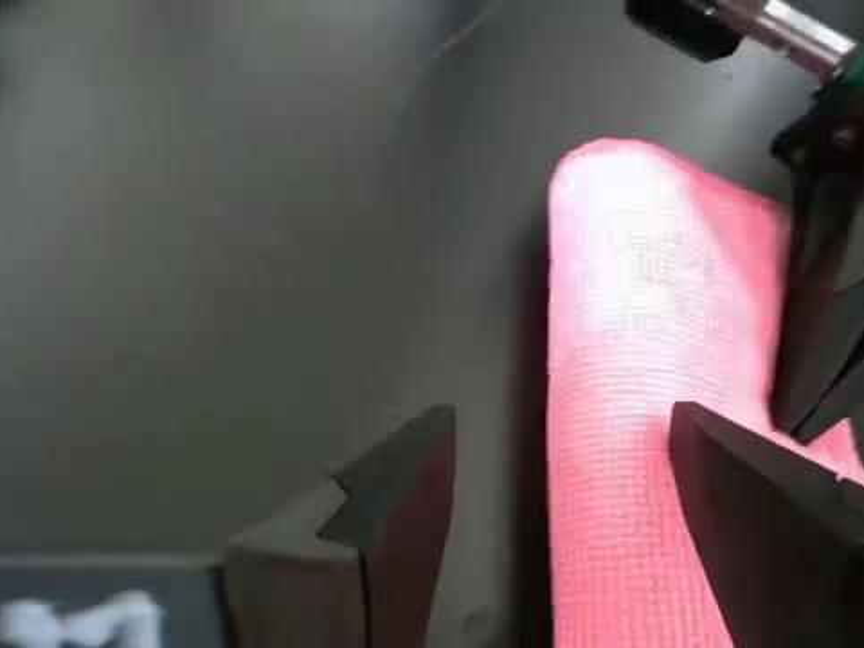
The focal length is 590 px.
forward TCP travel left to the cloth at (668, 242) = 0.042m
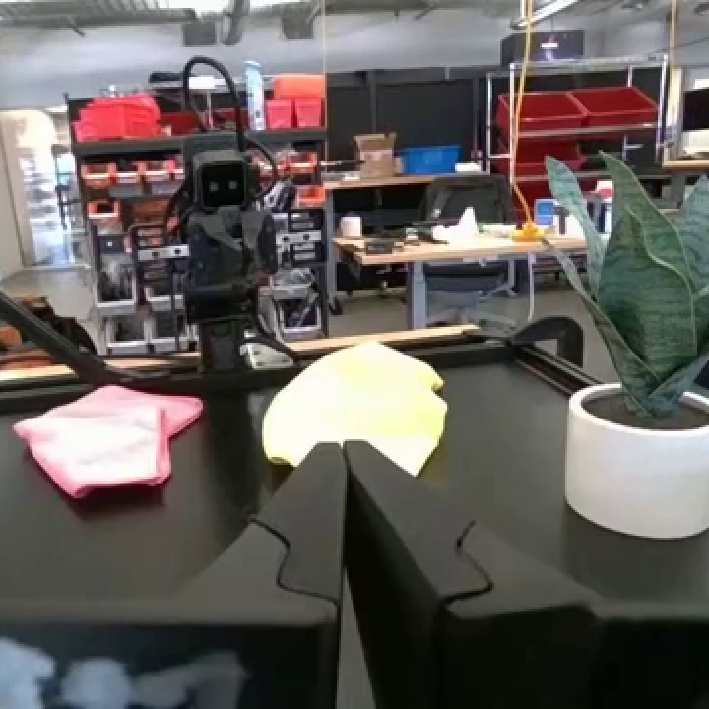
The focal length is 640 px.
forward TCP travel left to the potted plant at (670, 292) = 0.261m
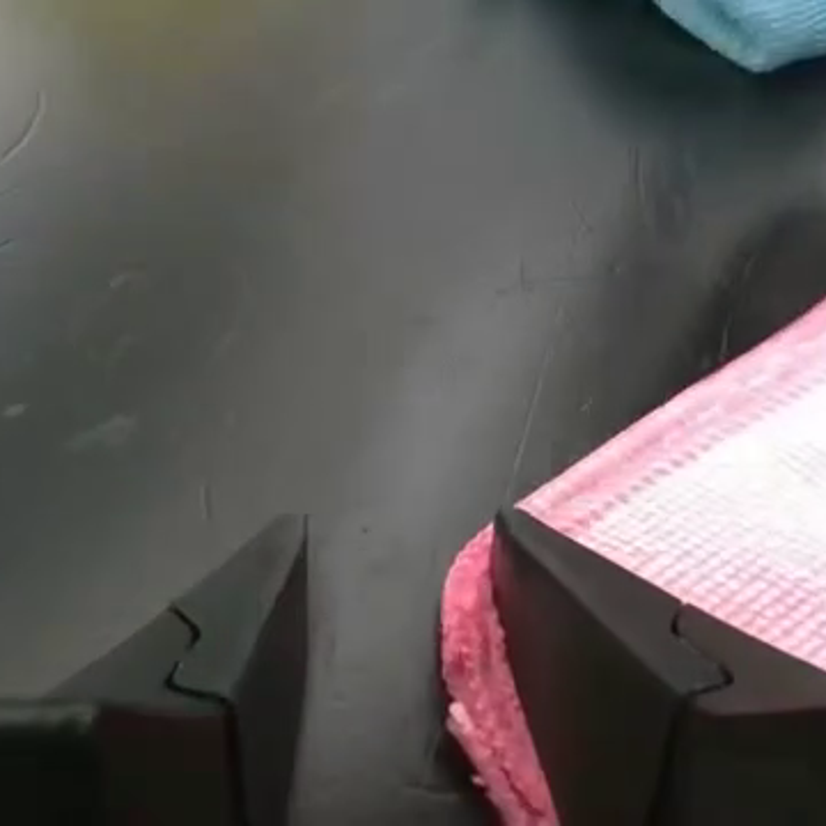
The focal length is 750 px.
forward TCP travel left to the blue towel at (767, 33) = 0.091m
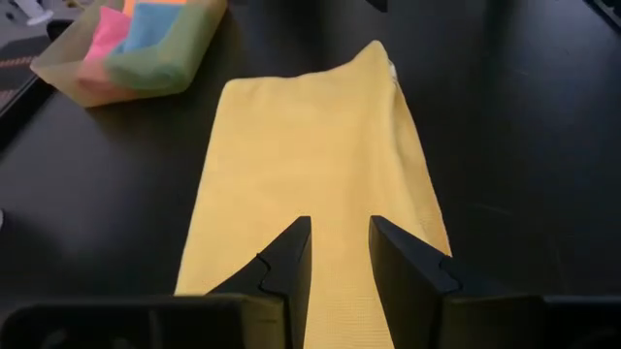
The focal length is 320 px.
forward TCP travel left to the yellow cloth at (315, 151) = 0.172m
